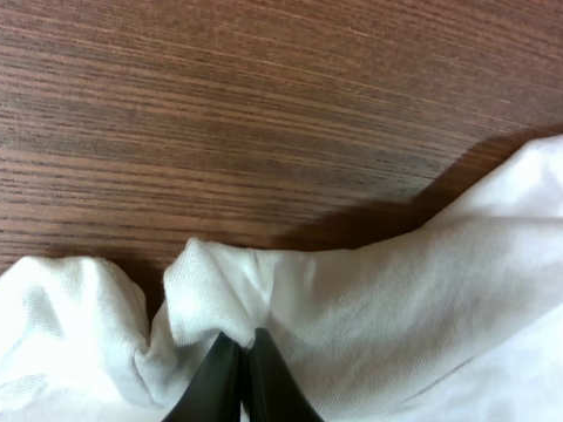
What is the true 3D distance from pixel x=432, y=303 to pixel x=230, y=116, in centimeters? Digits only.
8.8
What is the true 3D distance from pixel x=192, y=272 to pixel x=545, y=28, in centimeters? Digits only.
14.8
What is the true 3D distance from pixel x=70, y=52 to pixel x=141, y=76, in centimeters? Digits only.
1.8
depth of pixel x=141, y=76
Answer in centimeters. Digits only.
10.0
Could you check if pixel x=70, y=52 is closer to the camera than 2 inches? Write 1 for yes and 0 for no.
0
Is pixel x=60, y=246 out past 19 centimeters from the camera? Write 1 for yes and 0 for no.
0
